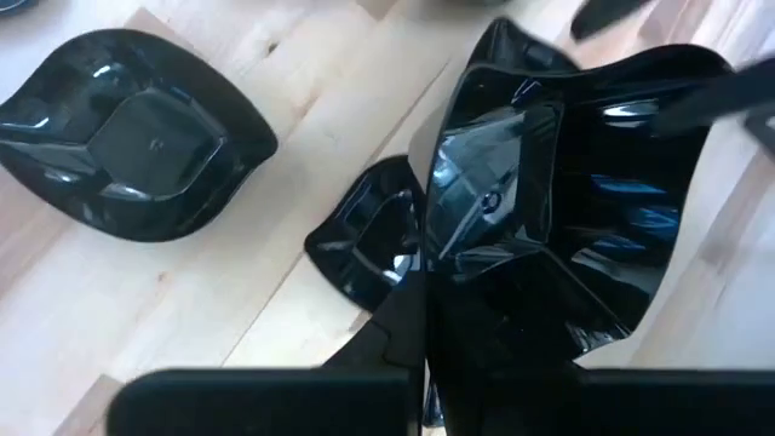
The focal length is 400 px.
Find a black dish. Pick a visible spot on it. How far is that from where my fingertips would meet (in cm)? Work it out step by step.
Where the fingertips would meet: pixel (427, 287), depth ≈ 10.9 cm
Black dish: pixel (136, 137), depth ≈ 17.0 cm
Ahead = object depth - fingertip depth = 17.0 - 10.9 = 6.1 cm
Right of the fingertips ≈ -12.0 cm
Down from the fingertips ≈ -5.4 cm
Distance = sqrt(ahead^2 + right^2 + down^2) = sqrt(6.1^2 + (-12.0)^2 + (-5.4)^2) = 14.5 cm
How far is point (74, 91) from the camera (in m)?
0.160
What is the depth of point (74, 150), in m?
0.160
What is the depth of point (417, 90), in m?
0.222
